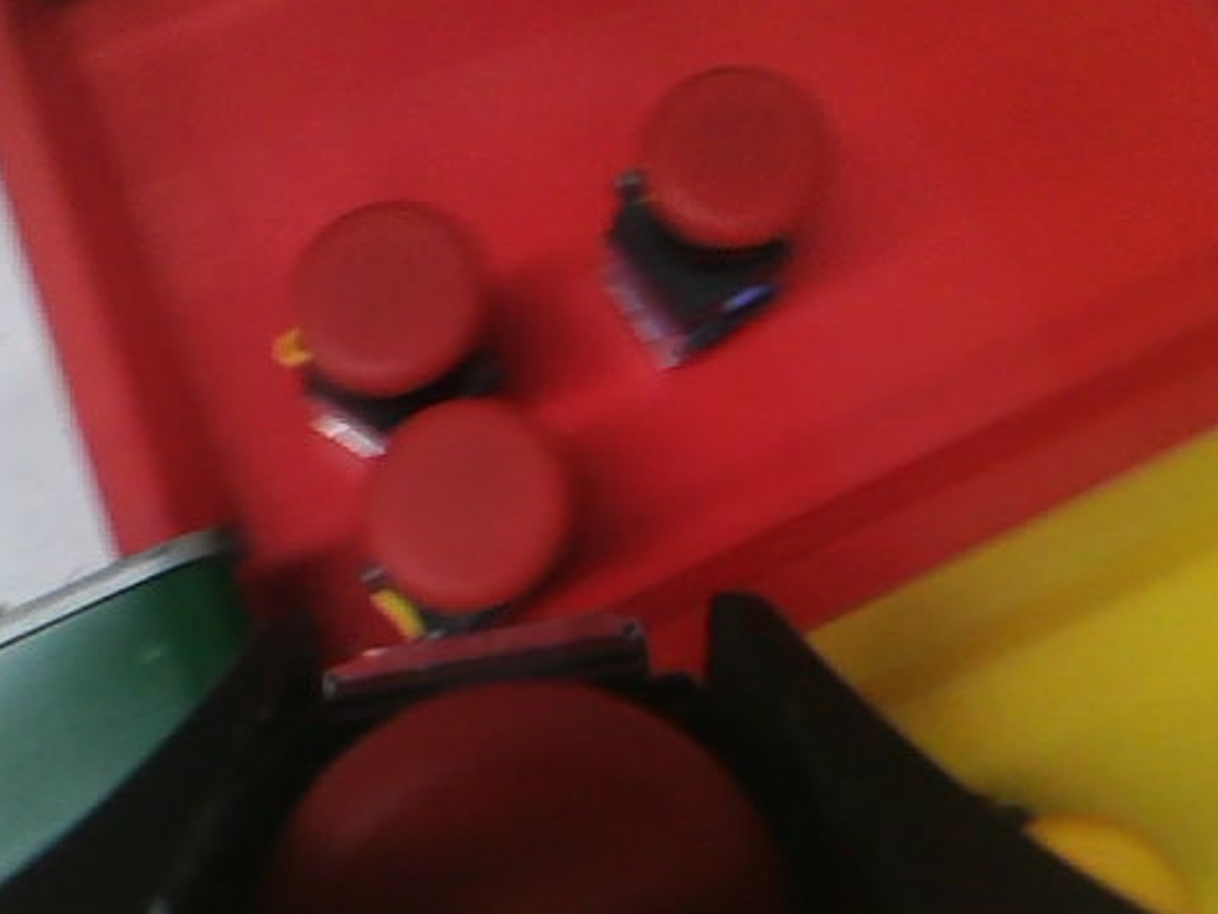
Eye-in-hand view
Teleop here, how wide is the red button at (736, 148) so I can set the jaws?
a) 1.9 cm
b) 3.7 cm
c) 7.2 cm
b
